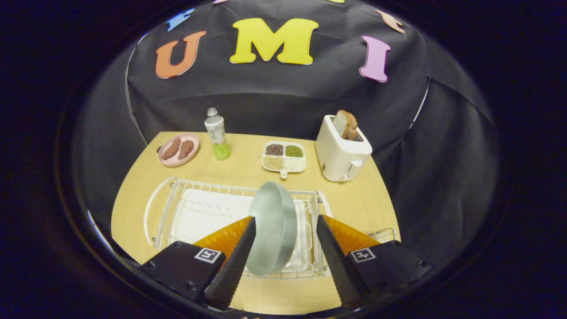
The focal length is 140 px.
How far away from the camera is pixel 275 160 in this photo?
0.529 metres

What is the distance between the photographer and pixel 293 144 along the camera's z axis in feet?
2.009

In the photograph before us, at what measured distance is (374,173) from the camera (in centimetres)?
55.0

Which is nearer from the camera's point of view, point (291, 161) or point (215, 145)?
point (215, 145)

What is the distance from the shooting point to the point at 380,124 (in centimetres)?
67.1

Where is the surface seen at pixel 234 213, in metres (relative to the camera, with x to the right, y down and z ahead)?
(-0.146, 0.158, 0.347)

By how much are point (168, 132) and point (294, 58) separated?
80.3cm

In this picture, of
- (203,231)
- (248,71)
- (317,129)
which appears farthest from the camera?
(317,129)

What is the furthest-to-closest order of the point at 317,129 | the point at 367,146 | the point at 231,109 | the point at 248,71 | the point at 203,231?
1. the point at 317,129
2. the point at 231,109
3. the point at 248,71
4. the point at 367,146
5. the point at 203,231

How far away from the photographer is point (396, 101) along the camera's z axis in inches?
21.39

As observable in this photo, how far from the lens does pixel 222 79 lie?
45.7 cm

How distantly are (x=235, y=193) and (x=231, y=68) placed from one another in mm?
560

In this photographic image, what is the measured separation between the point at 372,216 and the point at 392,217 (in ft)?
0.346

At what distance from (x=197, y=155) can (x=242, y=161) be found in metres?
0.209

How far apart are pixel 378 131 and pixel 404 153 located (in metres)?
0.265

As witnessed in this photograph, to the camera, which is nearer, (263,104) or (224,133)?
(224,133)

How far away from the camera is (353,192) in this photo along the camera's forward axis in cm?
46.4

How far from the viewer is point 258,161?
52.8cm

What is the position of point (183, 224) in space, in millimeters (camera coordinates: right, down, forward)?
(-306, 206, 293)

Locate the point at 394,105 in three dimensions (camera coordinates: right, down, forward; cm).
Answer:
(60.1, -37.3, 56.3)

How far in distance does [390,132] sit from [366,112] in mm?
257

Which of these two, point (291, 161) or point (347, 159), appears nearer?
point (347, 159)

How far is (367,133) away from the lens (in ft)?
2.378
